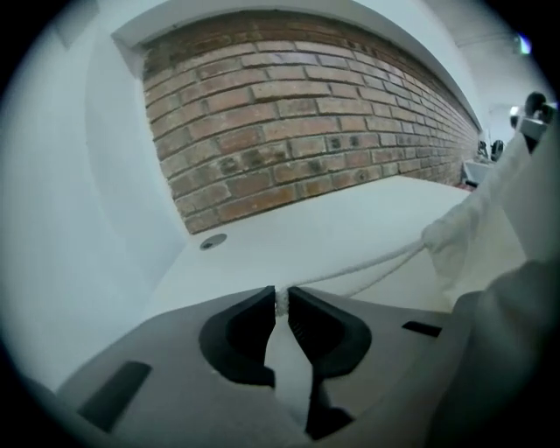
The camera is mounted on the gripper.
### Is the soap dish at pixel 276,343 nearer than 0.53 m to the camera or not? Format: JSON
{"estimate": null}

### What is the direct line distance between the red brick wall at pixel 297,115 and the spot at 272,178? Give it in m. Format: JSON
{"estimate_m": 0.199}

